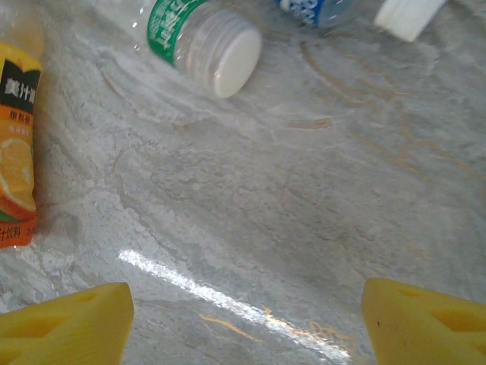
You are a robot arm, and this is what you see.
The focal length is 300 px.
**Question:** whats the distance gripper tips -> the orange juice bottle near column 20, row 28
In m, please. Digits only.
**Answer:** 0.250

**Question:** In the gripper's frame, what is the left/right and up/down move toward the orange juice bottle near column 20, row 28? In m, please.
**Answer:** left by 0.162 / up by 0.082

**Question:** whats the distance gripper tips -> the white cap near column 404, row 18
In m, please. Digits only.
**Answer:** 0.132

